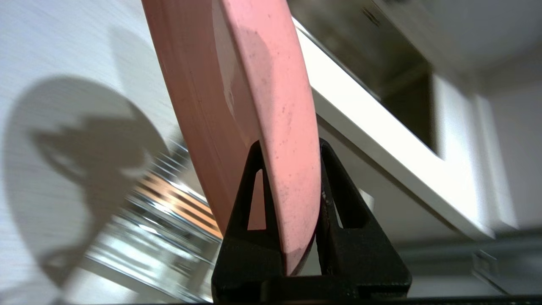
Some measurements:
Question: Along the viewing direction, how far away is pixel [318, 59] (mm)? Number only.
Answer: 488

